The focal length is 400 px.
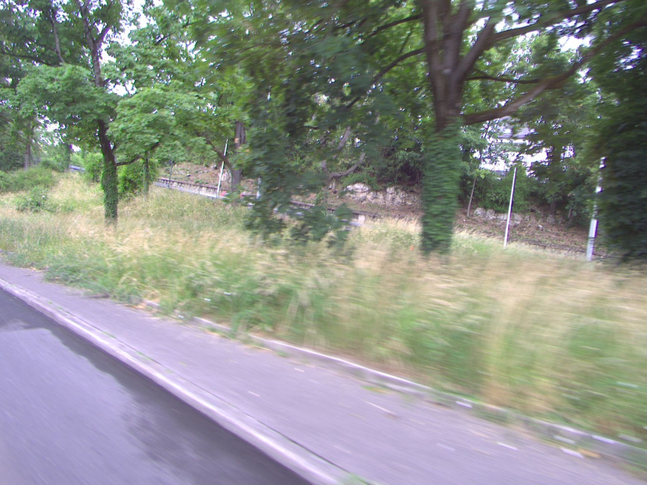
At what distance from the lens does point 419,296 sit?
5098 millimetres

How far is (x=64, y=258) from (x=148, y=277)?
300cm

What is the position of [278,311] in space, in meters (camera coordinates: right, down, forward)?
(-0.69, 1.03, 6.21)

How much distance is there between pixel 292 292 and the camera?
232 inches

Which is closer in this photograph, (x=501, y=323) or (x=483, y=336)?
(x=501, y=323)

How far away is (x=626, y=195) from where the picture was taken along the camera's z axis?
1173 centimetres

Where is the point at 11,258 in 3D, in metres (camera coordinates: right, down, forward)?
(-8.63, 0.43, 11.58)

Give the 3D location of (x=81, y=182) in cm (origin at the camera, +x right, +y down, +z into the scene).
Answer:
(-2090, -498, 3614)

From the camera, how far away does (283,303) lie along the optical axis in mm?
5972

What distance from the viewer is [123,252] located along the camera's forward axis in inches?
329

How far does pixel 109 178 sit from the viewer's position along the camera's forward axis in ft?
57.2

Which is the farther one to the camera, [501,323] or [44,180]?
[44,180]

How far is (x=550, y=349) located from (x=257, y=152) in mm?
7162

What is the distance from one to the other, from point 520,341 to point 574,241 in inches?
1522

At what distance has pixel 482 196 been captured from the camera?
40.8 meters

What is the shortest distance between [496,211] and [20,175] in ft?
143

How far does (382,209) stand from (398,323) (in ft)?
125

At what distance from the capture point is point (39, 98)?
13.5m

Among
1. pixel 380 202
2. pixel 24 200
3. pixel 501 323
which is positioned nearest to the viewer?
pixel 501 323

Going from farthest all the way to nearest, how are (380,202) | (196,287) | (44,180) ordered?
(380,202), (44,180), (196,287)

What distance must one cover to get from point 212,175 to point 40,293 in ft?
152

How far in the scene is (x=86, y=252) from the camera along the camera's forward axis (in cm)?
953

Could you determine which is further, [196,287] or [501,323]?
[196,287]
